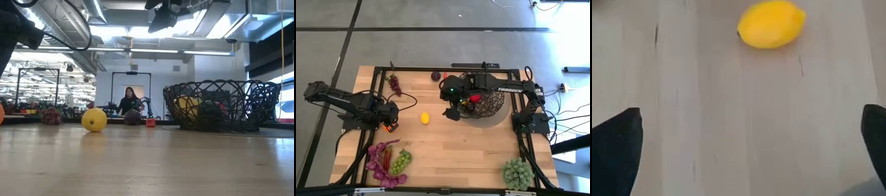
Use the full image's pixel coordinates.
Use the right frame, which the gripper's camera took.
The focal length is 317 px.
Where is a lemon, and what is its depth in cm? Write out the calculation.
Location: (772, 25)
Endpoints: (738, 24), (804, 24)
Apparent size = 804 − 738 = 66 px
Actual size ≈ 6.8 cm
Distance from the camera = focal length × actual size / apparent size = 317 × 6.8 / 66 = 32.7 cm
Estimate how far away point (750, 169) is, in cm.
32.9
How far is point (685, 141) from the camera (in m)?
0.346
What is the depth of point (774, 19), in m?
0.317
